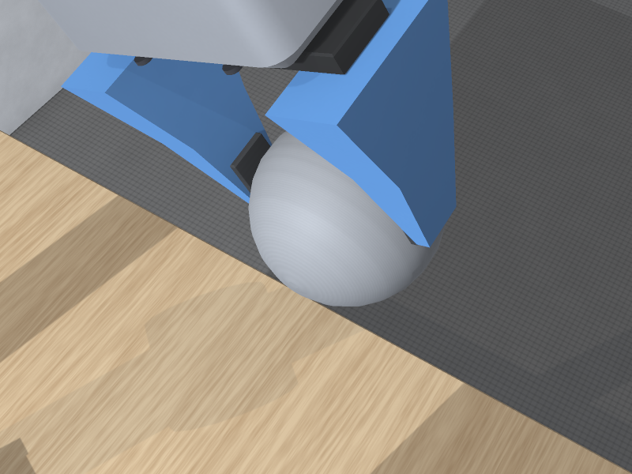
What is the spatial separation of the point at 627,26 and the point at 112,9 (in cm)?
193.9

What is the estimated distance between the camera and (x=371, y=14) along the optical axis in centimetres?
20.7

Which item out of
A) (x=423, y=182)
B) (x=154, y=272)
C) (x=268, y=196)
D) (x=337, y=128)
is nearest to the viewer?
(x=337, y=128)

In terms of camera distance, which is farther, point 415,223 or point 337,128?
point 415,223

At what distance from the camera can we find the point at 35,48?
167.0 centimetres

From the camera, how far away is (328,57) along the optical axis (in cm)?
20.2

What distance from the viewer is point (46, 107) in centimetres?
176.9

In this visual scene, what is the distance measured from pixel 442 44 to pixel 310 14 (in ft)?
0.114

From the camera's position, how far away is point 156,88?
0.862 ft

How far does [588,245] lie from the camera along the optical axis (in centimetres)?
164.5

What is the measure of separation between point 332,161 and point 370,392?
41.9 centimetres

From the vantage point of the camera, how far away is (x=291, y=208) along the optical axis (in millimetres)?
257

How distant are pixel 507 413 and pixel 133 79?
432mm

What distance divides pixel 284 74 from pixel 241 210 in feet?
1.116

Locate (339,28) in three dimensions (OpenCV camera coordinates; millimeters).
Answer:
(5, -44, 206)

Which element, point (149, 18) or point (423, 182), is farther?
point (423, 182)

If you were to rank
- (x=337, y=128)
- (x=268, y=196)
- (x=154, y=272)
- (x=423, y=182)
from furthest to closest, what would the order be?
(x=154, y=272)
(x=268, y=196)
(x=423, y=182)
(x=337, y=128)

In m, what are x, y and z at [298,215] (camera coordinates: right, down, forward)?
(-0.005, -0.006, 0.256)

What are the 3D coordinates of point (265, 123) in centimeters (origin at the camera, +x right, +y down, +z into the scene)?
(-9.1, -20.7, 177.4)

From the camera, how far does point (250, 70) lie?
6.084 ft

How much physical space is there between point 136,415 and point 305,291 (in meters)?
0.367

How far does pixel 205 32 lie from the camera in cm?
20.3
